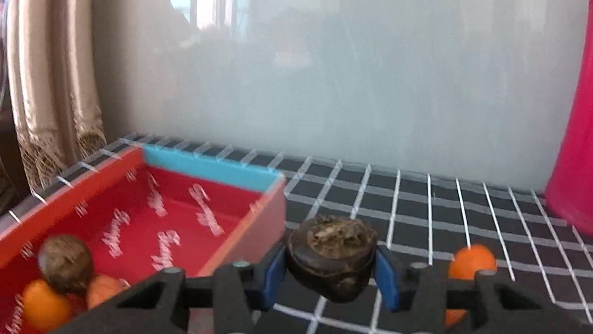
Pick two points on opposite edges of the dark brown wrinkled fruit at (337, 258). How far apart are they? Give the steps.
Real size ≈ 3.3 cm
Edge pixels: (287, 250), (372, 265)
Size in the image = sqrt((372 - 287)^2 + (265 - 250)^2) = 86 px
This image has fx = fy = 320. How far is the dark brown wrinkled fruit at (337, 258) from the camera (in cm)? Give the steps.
Depth = focal length * real size / size in the image = 320 * 3.3 / 86 = 12.3 cm
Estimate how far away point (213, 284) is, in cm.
8.0
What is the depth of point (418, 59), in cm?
38.3
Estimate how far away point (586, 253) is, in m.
0.265
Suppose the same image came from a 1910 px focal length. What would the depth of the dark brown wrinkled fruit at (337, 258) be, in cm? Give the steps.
Depth = focal length * real size / size in the image = 1910 * 3.3 / 86 = 73.3 cm
